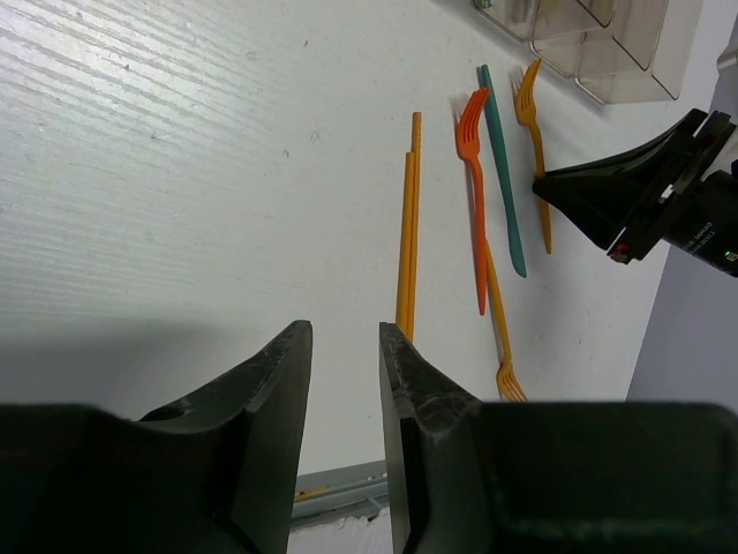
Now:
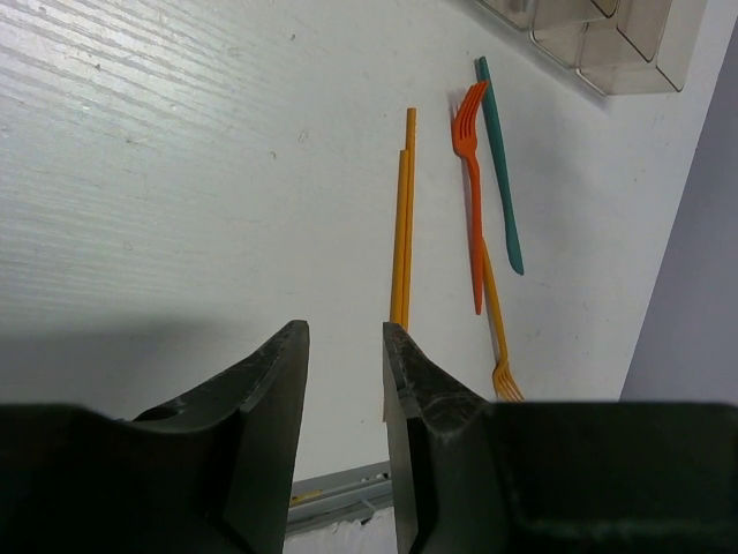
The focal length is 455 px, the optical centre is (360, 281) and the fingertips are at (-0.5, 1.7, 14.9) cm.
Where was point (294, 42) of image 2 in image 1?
[307, 48]
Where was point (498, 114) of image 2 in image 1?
[500, 120]
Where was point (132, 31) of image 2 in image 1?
[158, 36]
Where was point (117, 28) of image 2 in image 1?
[145, 32]
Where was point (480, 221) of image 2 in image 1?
[483, 222]
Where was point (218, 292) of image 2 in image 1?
[231, 285]
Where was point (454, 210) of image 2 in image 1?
[458, 212]
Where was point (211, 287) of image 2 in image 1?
[225, 280]
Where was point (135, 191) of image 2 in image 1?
[158, 184]
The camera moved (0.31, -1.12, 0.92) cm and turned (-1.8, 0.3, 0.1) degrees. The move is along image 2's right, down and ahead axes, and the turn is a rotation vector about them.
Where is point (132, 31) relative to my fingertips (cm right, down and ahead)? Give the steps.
In image 1: (158, 36)
Lens distortion: small
Without the rotation = (158, 36) rotated by (1.8, -0.3, -0.1) degrees = (151, 17)
Disparity in x = 151 - 132 = 19 px
Pixels from centre = 151 - 360 = -209 px
Depth = (focal length × move right - pixels from centre × move ahead) / disparity = (455 × 0.31 - (-209) × 0.92) / 19 = (141.05 - (-192.28)) / 19 = 333.33 / 19 = 17.5 cm
Right of the camera ≈ -8.9 cm
Down from the camera ≈ -9.8 cm
Offset = (right, down, depth) - fingertips = (-8.9, -9.8, 17.5) - (-0.5, 1.7, 14.9) = (-8.4, -11.5, 2.6) cm
Would the fingertips close on that exact spot? no
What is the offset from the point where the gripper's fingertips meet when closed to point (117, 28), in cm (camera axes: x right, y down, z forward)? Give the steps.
In image 1: (145, 32)
Lens distortion: small
Without the rotation = (145, 32) rotated by (1.8, -0.3, -0.1) degrees = (138, 13)
Disparity in x = 138 - 117 = 21 px
Pixels from centre = 138 - 360 = -222 px
Depth = (focal length × move right - pixels from centre × move ahead) / disparity = (455 × 0.31 - (-222) × 0.92) / 21 = (141.05 - (-204.24)) / 21 = 345.29 / 21 = 16.4 cm
Right of the camera ≈ -8.9 cm
Down from the camera ≈ -9.3 cm
Offset = (right, down, depth) - fingertips = (-8.9, -9.3, 16.4) - (-0.5, 1.7, 14.9) = (-8.4, -11.0, 1.5) cm
Would the fingertips close on that exact spot? no
